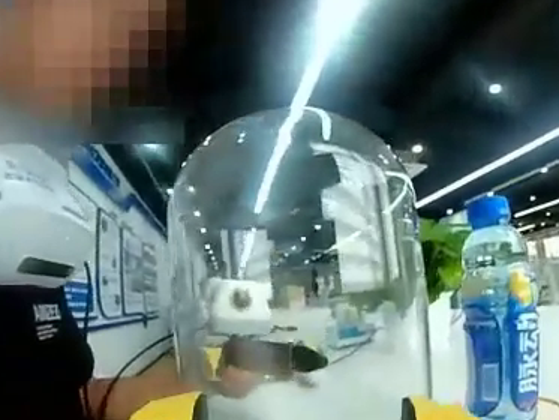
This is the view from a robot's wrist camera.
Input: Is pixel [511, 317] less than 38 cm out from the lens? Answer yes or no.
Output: yes
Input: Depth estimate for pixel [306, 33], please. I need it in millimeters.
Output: 2307
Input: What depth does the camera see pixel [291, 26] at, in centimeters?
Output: 224.6
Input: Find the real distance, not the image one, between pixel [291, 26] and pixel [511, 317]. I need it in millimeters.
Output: 2588
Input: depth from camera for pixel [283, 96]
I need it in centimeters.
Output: 304.5
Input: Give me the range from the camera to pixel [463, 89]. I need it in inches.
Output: 106.0
